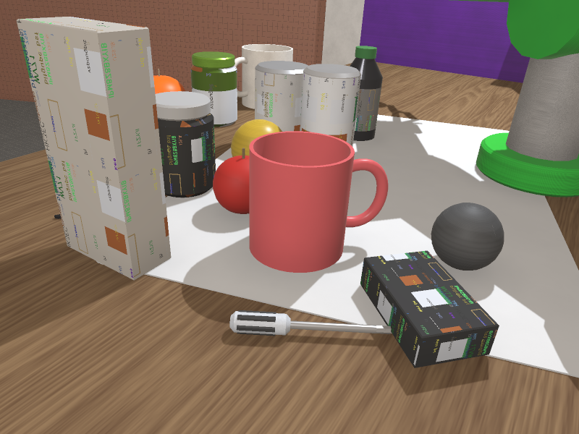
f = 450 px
Looking at this photo, what's the depth of the ball seen at (467, 236)? (in inches) -> 13.7 inches
Looking at this photo, what's the depth of the jar seen at (186, 142)? (in inches) -> 17.6 inches
Looking at this photo, what's the depth of the mug seen at (304, 199)? (in inches) -> 13.2 inches
Looking at this photo, what's the depth of the spot at (417, 387)? (in inches) -> 10.7 inches
Looking at this photo, what's the depth of the spot at (82, 84)? (in inches) -> 11.4 inches
Looking at this photo, what's the depth of the spot at (411, 77)? (in inches) -> 44.5 inches
Estimate the distance between the camera and the spot at (454, 222). (in inches) -> 14.0 inches
How distant is the spot at (541, 66) from the mug seen at (304, 199)? (in inches) -> 14.0 inches
